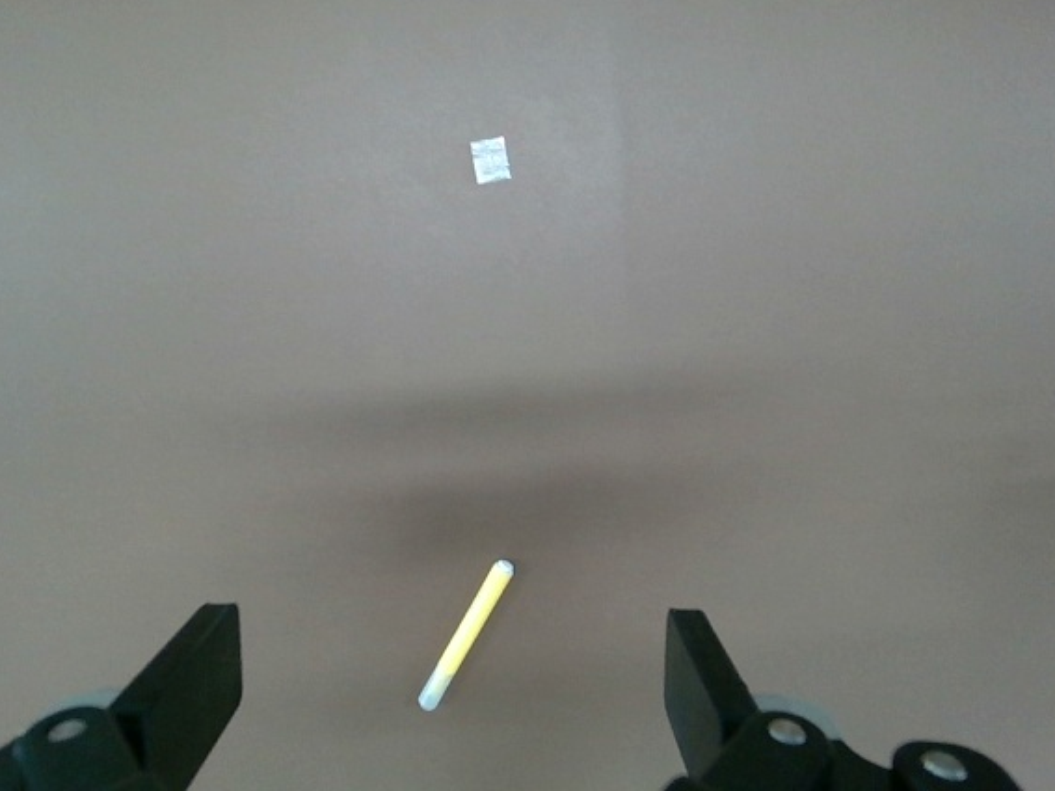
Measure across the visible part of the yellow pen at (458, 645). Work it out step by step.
Actual span ≈ 13.2 cm
Opposite edges: (424, 707), (508, 560)
Span in pixels = sqrt((508 - 424)^2 + (707 - 560)^2) = 169 px
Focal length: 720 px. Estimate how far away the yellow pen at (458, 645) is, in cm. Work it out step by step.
Depth = focal length * actual span / span in pixels = 720 * 13.2 / 169 = 56.2 cm
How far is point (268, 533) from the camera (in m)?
0.545
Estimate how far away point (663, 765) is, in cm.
56.6
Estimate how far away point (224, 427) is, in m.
0.534
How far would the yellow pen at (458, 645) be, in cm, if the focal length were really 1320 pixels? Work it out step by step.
Depth = focal length * actual span / span in pixels = 1320 * 13.2 / 169 = 103.1 cm
